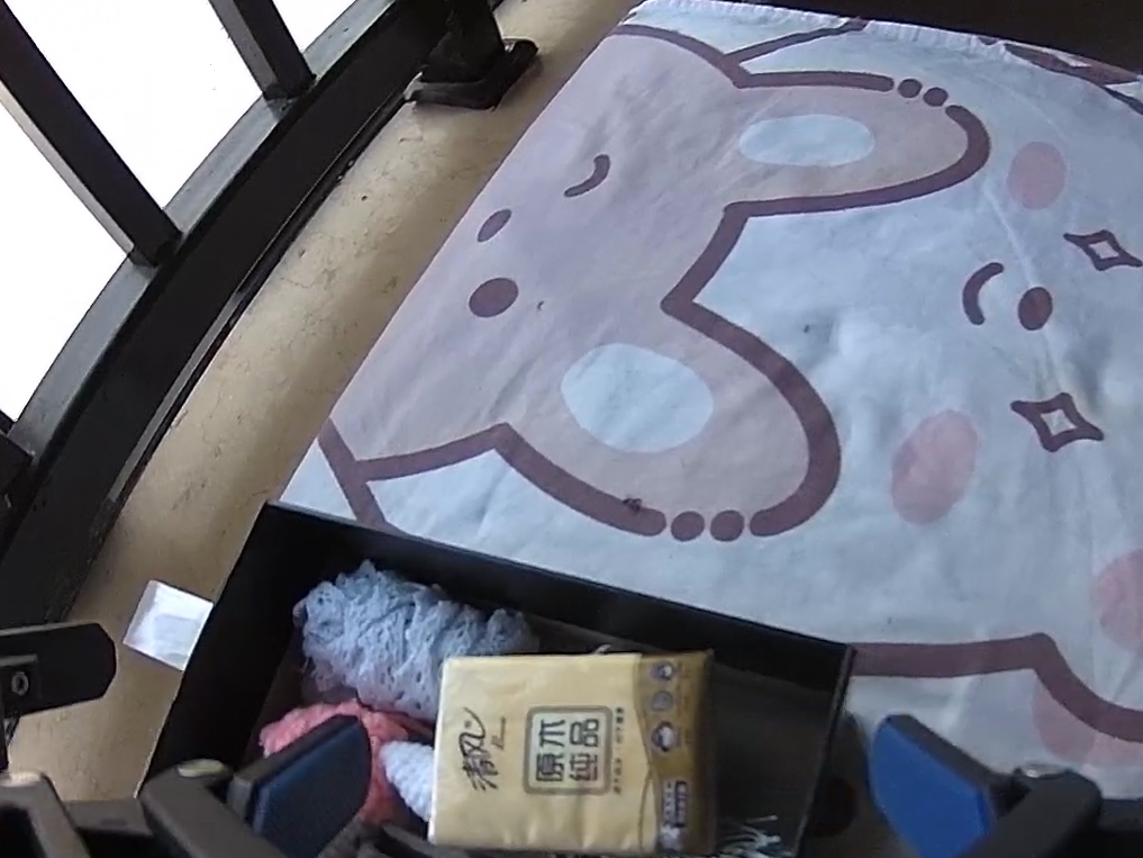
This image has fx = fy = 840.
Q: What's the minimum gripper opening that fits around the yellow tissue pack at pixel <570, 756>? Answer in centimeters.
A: 5.1 centimeters
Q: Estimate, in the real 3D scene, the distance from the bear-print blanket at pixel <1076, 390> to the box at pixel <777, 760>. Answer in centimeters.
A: 18.1 centimeters
